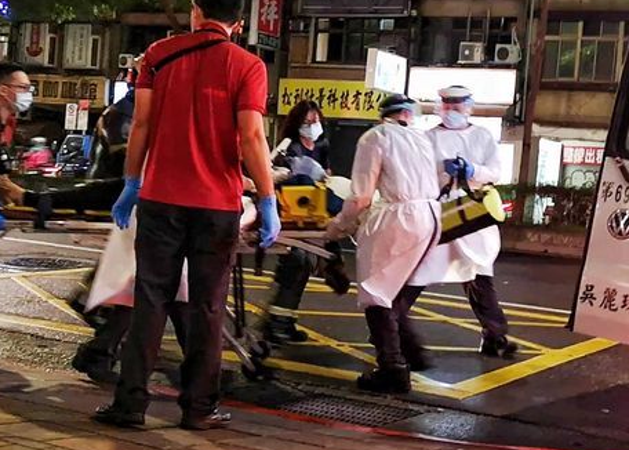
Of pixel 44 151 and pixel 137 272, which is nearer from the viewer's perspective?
pixel 137 272

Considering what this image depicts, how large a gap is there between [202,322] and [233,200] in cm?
57

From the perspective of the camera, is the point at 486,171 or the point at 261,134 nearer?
the point at 261,134

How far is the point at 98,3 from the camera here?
25.1 metres

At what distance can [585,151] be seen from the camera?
28238 millimetres

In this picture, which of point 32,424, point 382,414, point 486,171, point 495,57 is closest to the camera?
point 32,424

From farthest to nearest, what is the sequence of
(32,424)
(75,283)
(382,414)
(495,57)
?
(495,57), (75,283), (382,414), (32,424)

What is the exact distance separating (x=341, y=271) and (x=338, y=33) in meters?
25.8

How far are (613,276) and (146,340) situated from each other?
2.83 meters

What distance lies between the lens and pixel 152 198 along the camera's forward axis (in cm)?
435

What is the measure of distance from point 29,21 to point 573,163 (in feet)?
70.2

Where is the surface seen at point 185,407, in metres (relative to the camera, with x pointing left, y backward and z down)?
(0.59, -4.47, 0.84)

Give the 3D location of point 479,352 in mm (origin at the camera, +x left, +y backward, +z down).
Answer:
(-1262, -7482, 977)

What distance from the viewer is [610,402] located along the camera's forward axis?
616cm

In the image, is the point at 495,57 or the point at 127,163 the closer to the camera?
the point at 127,163

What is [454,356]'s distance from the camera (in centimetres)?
731

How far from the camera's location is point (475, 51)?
28298 millimetres

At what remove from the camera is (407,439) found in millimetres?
4843

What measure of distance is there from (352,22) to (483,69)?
5.31 meters

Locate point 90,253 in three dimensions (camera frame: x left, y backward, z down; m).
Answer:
(2.87, -12.39, 0.36)

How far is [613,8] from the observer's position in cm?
2735

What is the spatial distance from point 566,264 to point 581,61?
43.1ft

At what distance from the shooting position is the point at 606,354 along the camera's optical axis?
7.62 meters
